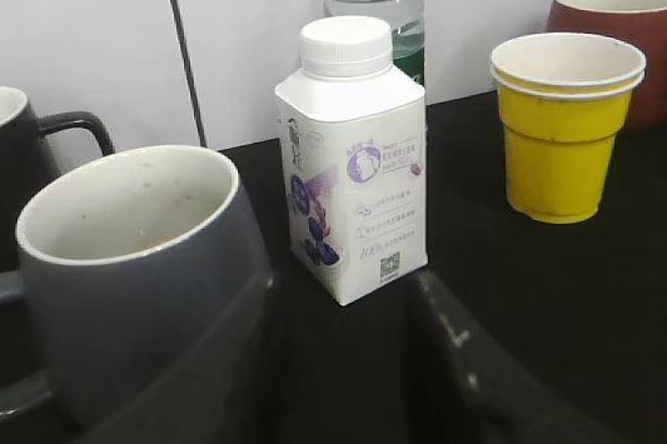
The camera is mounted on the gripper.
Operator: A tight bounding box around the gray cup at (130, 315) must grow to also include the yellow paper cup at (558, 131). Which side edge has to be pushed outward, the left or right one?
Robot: Right
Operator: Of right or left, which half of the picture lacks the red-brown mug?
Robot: Left
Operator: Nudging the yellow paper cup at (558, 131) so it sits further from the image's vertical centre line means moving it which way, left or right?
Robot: Right
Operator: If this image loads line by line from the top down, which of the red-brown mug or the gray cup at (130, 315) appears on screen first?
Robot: The red-brown mug
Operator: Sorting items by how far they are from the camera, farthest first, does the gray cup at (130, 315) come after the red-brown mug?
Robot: Yes
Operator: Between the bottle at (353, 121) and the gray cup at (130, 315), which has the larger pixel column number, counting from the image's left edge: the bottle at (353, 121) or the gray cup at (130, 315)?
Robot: The bottle
